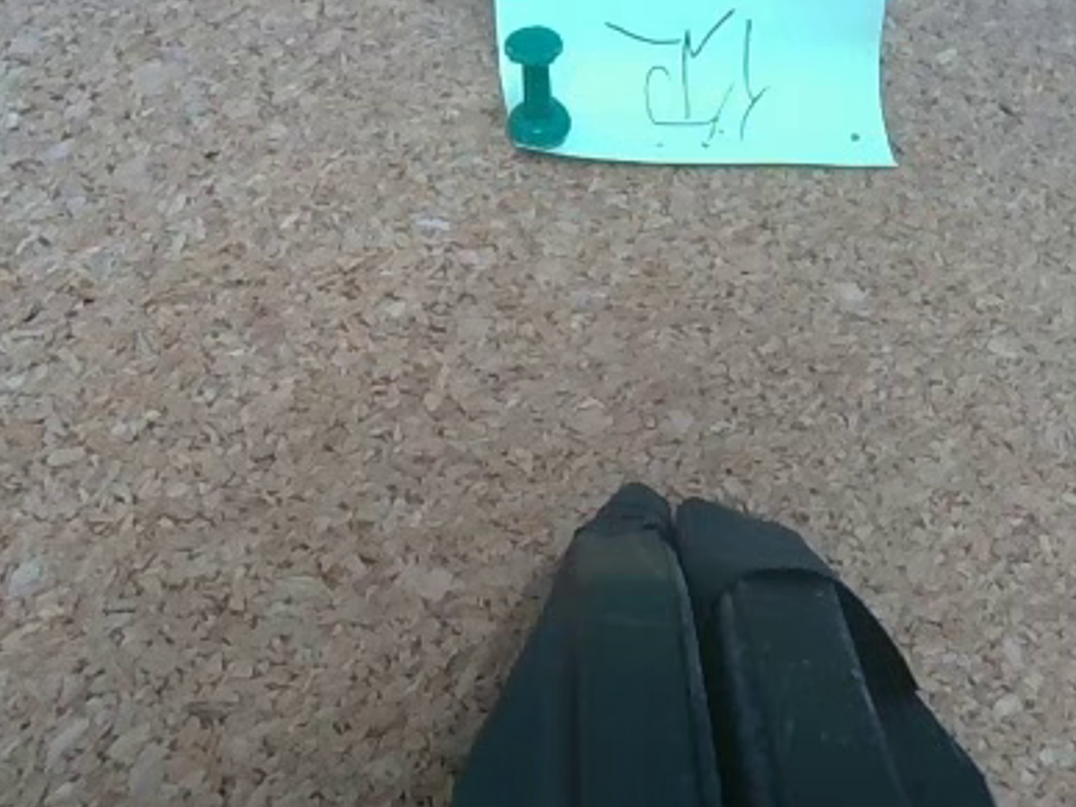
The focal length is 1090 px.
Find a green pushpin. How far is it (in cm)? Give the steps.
Position in the image: (533, 81)
Edge pixels: (535, 26), (540, 148)
Apparent span = √((540 − 535)² + (148 − 26)²) = 122 px
Real span ≈ 1.4 cm
Depth = focal length × real span / apparent span = 1090 × 1.4 / 122 = 12.5 cm
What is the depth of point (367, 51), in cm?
14.0
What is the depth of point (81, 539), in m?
0.099
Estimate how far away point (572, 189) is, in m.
0.133
